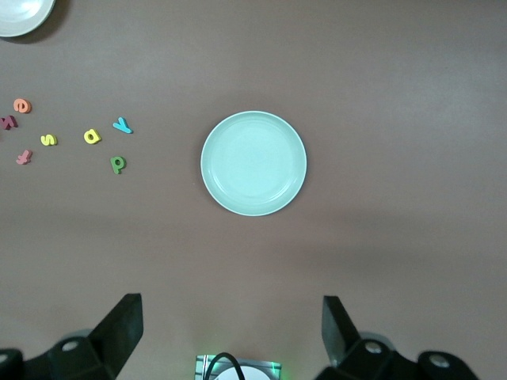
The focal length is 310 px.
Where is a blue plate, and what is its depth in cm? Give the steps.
Position in the image: (254, 156)
Endpoints: (200, 163), (306, 163)
Apparent size = 306 - 200 = 106 px
Actual size ≈ 19.8 cm
Distance = focal length · actual size / apparent size = 310 · 19.8 / 106 = 57.9 cm
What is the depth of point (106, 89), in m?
0.57
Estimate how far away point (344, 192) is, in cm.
61.0
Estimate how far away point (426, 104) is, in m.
0.57
